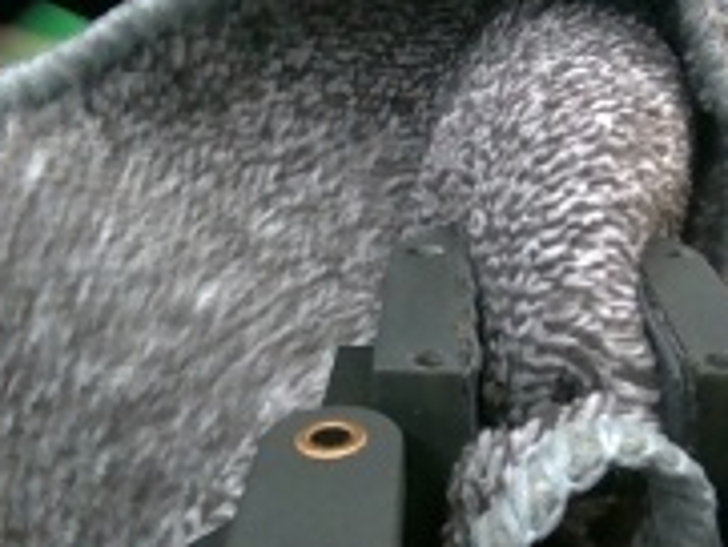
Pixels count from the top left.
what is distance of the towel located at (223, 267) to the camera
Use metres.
approximately 0.141 meters
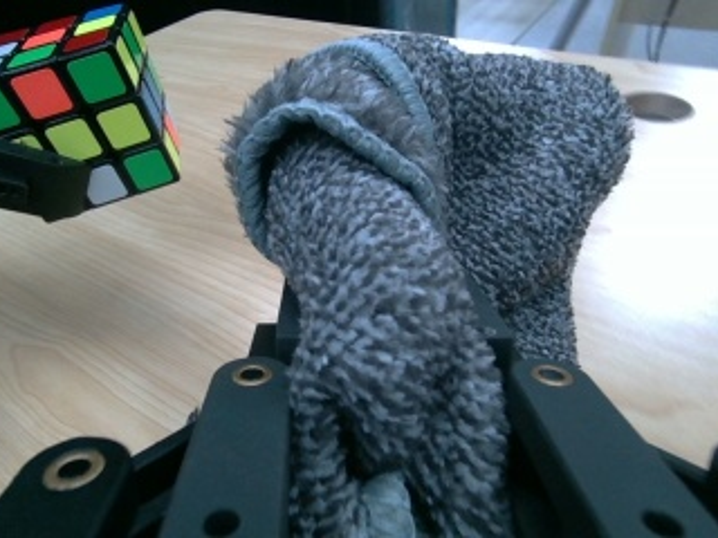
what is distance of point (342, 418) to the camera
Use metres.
approximately 0.066 meters
